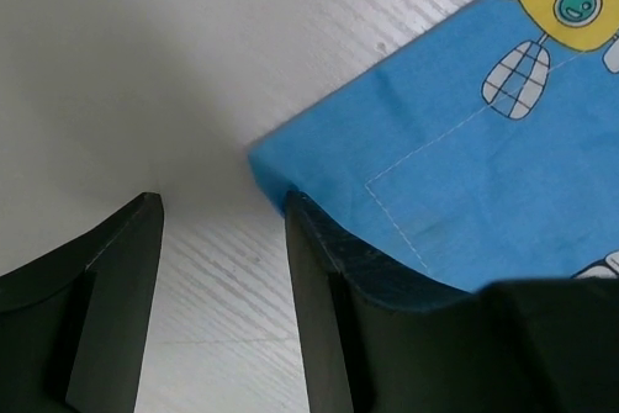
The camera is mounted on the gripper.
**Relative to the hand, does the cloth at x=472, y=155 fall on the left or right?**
right

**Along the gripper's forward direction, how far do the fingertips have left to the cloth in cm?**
around 1 cm

